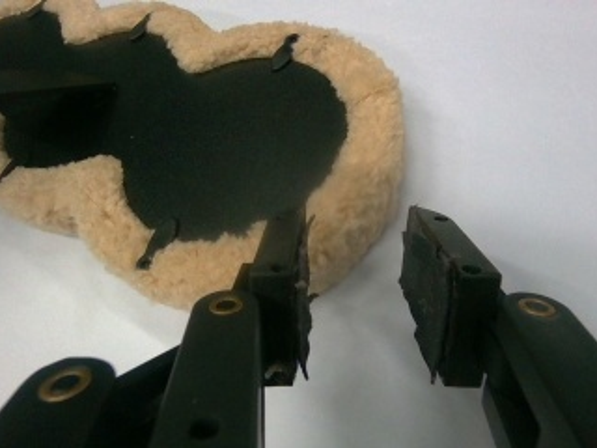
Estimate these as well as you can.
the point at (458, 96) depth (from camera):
18 centimeters
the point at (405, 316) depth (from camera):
14 centimeters
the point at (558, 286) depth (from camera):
13 centimeters
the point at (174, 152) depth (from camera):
16 centimeters
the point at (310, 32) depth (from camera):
17 centimeters
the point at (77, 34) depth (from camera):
22 centimeters
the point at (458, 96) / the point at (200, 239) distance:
13 centimeters
